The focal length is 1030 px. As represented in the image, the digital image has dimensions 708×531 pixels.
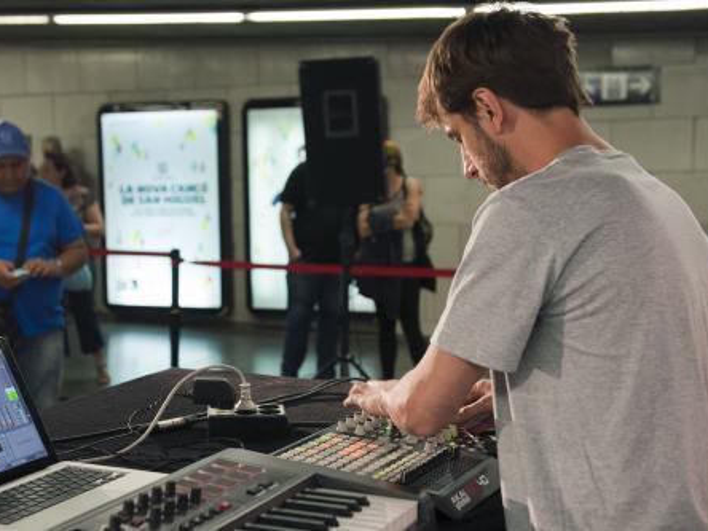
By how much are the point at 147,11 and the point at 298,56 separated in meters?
1.83

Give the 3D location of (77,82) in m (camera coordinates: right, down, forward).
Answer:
(-2.31, -1.53, 8.47)

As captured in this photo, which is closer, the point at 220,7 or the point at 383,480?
the point at 383,480

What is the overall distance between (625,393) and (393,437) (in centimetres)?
55

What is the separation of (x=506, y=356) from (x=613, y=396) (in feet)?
0.46

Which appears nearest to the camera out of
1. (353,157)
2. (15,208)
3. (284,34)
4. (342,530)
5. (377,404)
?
(342,530)

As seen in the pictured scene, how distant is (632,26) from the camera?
657 centimetres

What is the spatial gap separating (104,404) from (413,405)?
3.48ft

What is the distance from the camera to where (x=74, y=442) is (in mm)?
1894

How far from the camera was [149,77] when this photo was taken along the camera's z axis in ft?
27.2

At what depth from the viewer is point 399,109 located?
7668 millimetres

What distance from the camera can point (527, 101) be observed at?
1304 mm

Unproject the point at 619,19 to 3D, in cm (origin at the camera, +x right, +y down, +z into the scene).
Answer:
(160, -148, 628)

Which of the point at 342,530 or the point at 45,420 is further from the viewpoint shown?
the point at 45,420

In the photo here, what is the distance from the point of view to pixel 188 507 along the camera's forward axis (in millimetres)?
1311

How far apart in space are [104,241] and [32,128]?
1.18 metres

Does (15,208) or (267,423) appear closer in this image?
(267,423)

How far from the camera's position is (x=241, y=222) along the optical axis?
26.8 feet

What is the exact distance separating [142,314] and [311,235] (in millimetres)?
3462

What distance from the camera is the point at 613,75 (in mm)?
7134

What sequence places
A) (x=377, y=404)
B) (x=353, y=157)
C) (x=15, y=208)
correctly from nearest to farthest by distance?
(x=377, y=404) → (x=15, y=208) → (x=353, y=157)

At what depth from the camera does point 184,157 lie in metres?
8.12

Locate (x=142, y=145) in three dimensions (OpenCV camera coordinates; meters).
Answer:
(-1.70, -0.96, 8.17)
